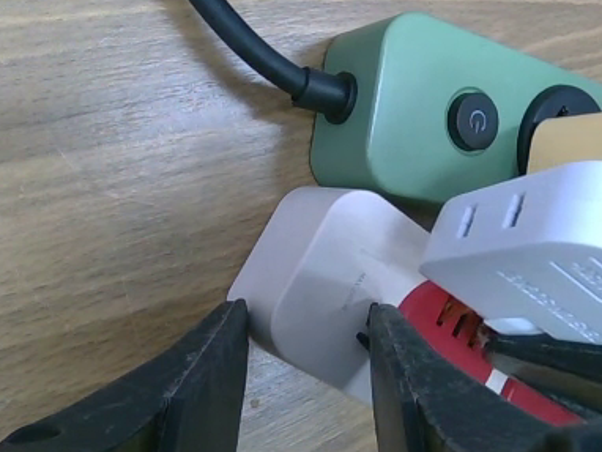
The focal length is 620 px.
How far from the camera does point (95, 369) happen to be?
14.9 centimetres

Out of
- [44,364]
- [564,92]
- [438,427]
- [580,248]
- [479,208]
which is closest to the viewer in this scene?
[438,427]

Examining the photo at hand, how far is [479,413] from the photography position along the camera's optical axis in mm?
78

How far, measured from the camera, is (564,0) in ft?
0.690

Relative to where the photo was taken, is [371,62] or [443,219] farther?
[371,62]

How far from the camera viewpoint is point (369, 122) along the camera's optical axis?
0.146 metres

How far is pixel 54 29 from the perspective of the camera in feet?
0.464

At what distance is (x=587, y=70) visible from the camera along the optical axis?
0.217 meters

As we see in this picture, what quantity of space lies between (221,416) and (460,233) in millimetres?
57

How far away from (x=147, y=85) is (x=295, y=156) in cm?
4.2

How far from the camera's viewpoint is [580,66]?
0.216 m

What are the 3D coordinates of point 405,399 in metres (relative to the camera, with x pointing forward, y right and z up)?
(0.085, 0.015, -0.024)

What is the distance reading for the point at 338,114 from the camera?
154 mm

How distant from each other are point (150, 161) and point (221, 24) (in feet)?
0.120

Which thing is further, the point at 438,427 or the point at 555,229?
the point at 555,229

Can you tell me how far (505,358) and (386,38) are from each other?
80mm

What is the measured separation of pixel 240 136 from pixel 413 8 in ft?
0.222

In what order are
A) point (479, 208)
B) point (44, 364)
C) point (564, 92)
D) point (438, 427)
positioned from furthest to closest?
1. point (564, 92)
2. point (44, 364)
3. point (479, 208)
4. point (438, 427)

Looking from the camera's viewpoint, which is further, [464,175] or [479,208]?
[464,175]

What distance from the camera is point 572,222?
0.094 m

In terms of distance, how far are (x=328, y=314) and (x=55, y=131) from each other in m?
0.074

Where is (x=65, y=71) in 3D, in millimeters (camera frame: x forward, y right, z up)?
(143, -53, 35)

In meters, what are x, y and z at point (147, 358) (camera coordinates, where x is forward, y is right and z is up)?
(0.154, -0.038, -0.033)
